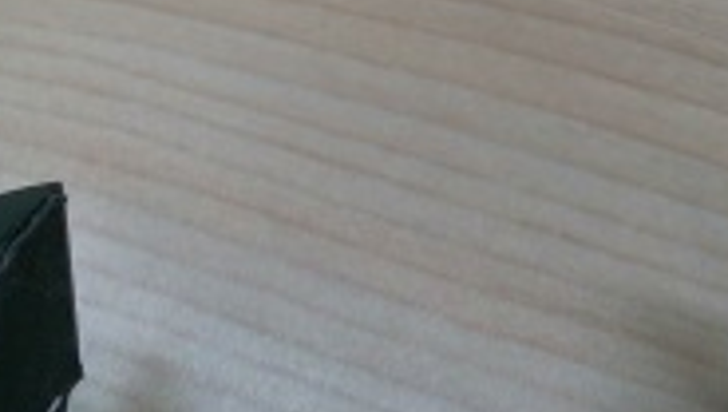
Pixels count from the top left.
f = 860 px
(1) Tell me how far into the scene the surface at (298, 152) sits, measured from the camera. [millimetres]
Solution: 127 millimetres.
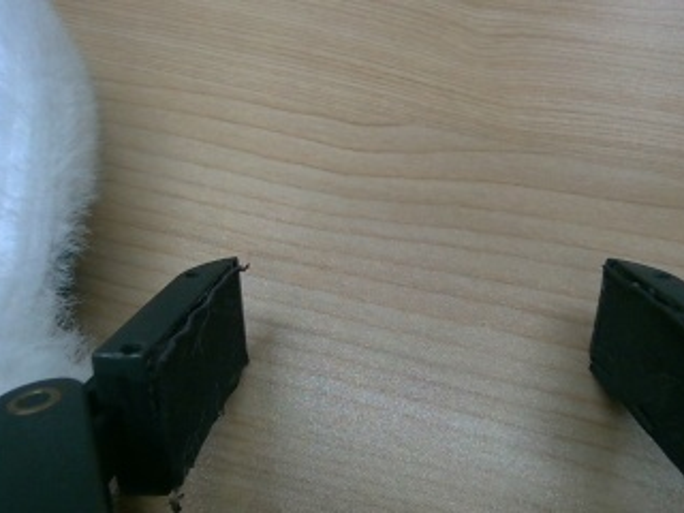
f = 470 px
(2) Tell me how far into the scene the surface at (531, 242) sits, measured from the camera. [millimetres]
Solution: 127 millimetres.
